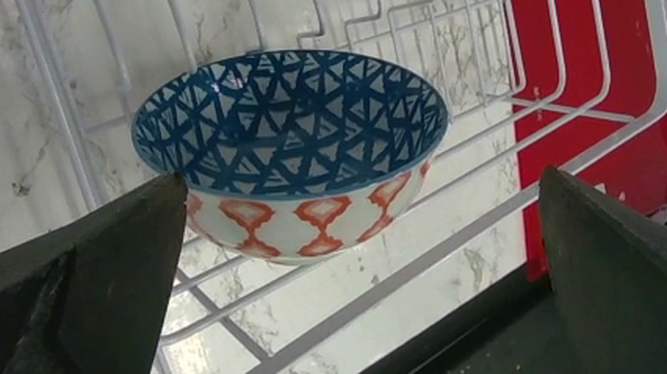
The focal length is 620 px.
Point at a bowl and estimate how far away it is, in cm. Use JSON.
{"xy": [292, 147], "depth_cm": 28.3}
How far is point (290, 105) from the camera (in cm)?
28.6
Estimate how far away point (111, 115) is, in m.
0.27
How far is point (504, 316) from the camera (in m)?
0.44
